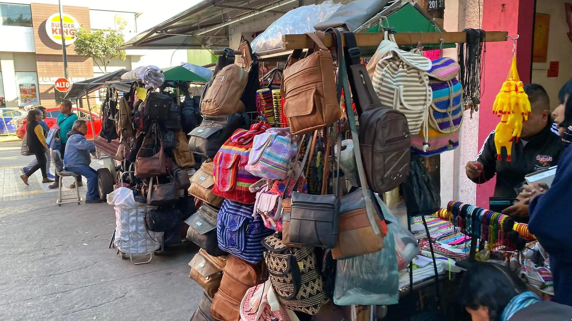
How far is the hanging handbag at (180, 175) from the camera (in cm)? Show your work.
Opposite edges: (175, 164), (185, 189)
Physical size ≈ 35.2 cm
Apparent size = √((185 − 175)² + (189 − 164)²) = 27 px
Focal length ≈ 400 px
Depth = focal length × physical size / apparent size = 400 × 35.2 / 27 = 521.5 cm
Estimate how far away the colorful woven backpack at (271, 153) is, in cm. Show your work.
Opposite edges: (249, 153), (296, 153)
Physical size ≈ 27.2 cm
Apparent size = 296 − 249 = 47 px
Depth = focal length × physical size / apparent size = 400 × 27.2 / 47 = 231.5 cm
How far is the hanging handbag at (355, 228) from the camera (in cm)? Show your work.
Opposite edges: (359, 189), (359, 255)
Physical size ≈ 30.7 cm
Apparent size = 255 − 189 = 66 px
Depth = focal length × physical size / apparent size = 400 × 30.7 / 66 = 186.1 cm
